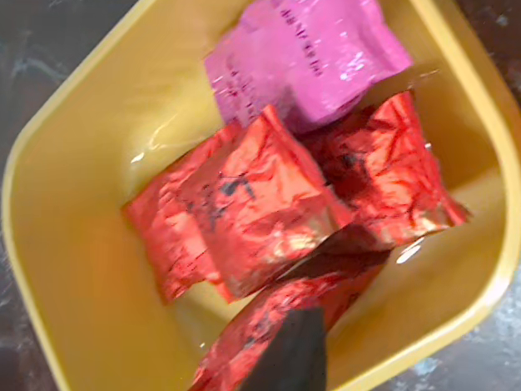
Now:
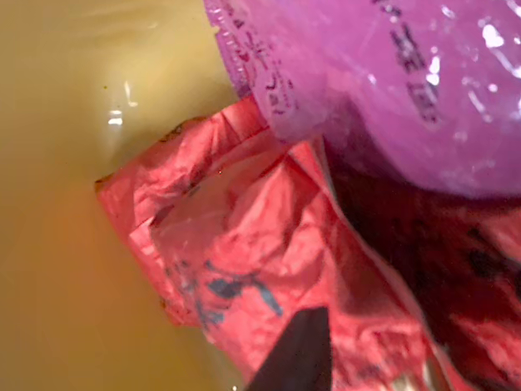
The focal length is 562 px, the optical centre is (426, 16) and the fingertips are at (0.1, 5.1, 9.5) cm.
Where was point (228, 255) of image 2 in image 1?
[232, 166]
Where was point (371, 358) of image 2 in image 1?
[298, 212]
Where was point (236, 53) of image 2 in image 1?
[229, 94]
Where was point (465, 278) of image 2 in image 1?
[341, 173]
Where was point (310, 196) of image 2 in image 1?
[270, 131]
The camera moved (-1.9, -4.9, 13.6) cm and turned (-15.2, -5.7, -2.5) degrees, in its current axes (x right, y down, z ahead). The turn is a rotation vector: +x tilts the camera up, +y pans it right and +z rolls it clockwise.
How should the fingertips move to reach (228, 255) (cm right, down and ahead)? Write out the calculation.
Same point in image 1: (232, 166)
Lens distortion: small
Corrected for the turn = (232, 166) rotated by (15.2, 5.7, 2.5) degrees = (295, 5)
Disparity in y = 5 - 255 = -250 px
Pixels from centre = 5 - 16 = -11 px
Depth = (focal length * move down - pixels from centre * move ahead) / disparity = (562 * (-4.9) - (-11) * 13.6) / (-250) = (-2753.8 - (-149.6)) / (-250) = -2604.2 / (-250) = 10.4 cm
Right of the camera ~ -3.7 cm
Down from the camera ~ 4.1 cm
From the fingertips = (right, down, depth) - fingertips = (-3.7, 4.1, 10.4) - (0.1, 5.1, 9.5) = (-3.8, -1.0, 0.9) cm
If I closed now, would that point be between the fingertips? maybe
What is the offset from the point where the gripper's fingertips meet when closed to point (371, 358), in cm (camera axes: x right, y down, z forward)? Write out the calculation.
Same point in image 1: (298, 212)
Lens distortion: small
Corrected for the turn = (298, 212) rotated by (15.2, 5.7, 2.5) degrees = (356, 49)
Disparity in y = 49 - 358 = -309 px
Pixels from centre = 49 - 16 = 33 px
Depth = (focal length * move down - pixels from centre * move ahead) / disparity = (562 * (-4.9) - 33 * 13.6) / (-309) = (-2753.8 - 448.8) / (-309) = -3202.6 / (-309) = 10.4 cm
Right of the camera ~ -1.0 cm
Down from the camera ~ 5.9 cm
From the fingertips = (right, down, depth) - fingertips = (-1.0, 5.9, 10.4) - (0.1, 5.1, 9.5) = (-1.1, 0.8, 0.9) cm
If I closed now, would that point be between the fingertips? maybe
